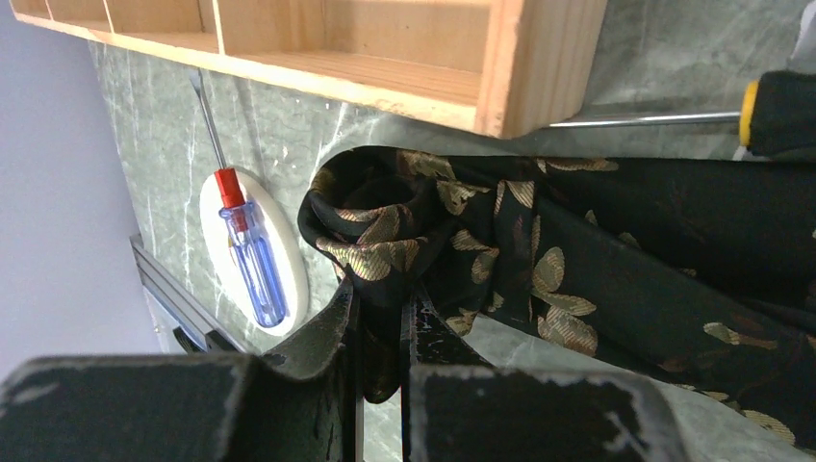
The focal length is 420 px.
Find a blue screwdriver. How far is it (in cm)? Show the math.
Location: (256, 262)
Opposite edges: (190, 74), (277, 324)
Span in the image = √((277 − 190)² + (324 − 74)²) = 265 px
Actual span ≈ 17.2 cm
Depth = focal length × actual span ÷ span in the image = 420 × 17.2 ÷ 265 = 27.3 cm
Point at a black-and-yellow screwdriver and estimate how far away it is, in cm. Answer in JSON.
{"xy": [775, 117], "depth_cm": 8.2}
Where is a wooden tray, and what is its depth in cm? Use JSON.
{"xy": [469, 64], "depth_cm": 13.6}
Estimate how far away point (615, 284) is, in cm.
11.6
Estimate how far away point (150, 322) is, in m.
0.574
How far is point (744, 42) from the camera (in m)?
0.094
